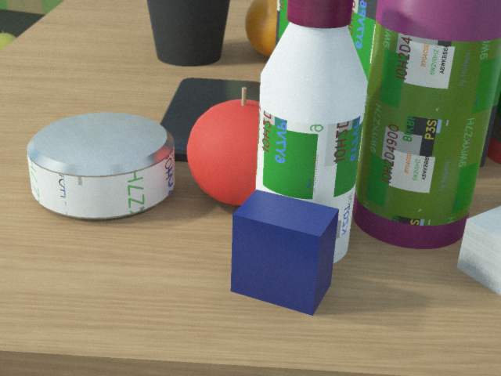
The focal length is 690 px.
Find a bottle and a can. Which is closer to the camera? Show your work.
Bottle: pixel (313, 111), depth ~ 31.4 cm
Can: pixel (102, 166), depth ~ 37.2 cm
Compare the depths: 31.4 < 37.2
Closer to the camera: bottle
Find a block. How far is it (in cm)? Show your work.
Position in the image: (283, 251)
Edges: (269, 302), (293, 198)
Size in the image = sqrt((293 - 269)**2 + (302 - 198)**2) = 107 px
True size ~ 5.1 cm
Distance from the camera = focal length * true size / size in the image = 690 * 5.1 / 107 = 32.9 cm
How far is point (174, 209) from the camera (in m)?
0.40
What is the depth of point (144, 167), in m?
0.38
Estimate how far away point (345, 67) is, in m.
0.31
